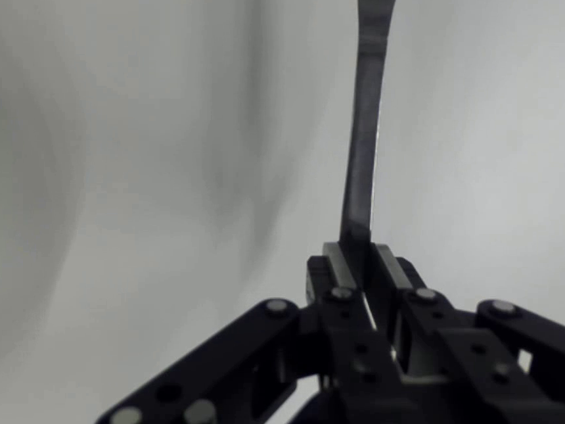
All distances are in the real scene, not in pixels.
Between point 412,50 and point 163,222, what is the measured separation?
132 millimetres

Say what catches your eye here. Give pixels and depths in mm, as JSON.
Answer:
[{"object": "slim utensil", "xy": [366, 131], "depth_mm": 159}]

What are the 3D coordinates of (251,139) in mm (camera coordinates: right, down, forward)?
(-14, -32, 197)

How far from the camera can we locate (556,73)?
20.5 cm

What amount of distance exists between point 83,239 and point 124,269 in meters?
0.023

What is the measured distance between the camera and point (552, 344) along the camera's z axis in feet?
0.343

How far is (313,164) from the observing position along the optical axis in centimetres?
20.5

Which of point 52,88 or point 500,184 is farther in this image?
point 500,184

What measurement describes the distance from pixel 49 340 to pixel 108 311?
0.110 feet

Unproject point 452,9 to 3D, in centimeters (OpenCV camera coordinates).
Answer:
(7.0, -8.4, 19.0)

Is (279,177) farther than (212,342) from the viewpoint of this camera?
Yes

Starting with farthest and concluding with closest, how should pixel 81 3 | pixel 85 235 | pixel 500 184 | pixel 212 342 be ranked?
1. pixel 500 184
2. pixel 85 235
3. pixel 81 3
4. pixel 212 342

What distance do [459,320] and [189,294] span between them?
0.137 meters

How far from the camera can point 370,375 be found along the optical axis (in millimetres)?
87

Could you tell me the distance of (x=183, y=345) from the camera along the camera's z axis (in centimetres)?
22.7

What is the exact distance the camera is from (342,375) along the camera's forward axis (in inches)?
3.40

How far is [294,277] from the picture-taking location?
0.732ft

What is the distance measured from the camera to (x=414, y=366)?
11.7 centimetres
